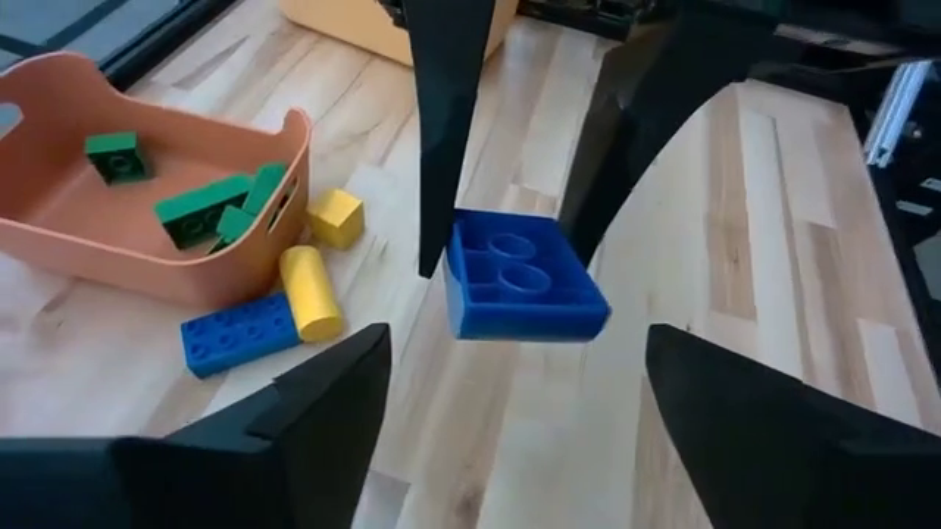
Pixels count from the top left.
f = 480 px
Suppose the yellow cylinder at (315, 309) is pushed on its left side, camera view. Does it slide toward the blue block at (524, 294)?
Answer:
yes
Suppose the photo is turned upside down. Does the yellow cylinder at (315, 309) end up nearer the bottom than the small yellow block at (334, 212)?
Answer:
no
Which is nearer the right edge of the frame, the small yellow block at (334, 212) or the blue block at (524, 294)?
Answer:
the blue block
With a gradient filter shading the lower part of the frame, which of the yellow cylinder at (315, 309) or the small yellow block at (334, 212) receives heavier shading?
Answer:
the yellow cylinder
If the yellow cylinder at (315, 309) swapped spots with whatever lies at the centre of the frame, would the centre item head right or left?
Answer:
left
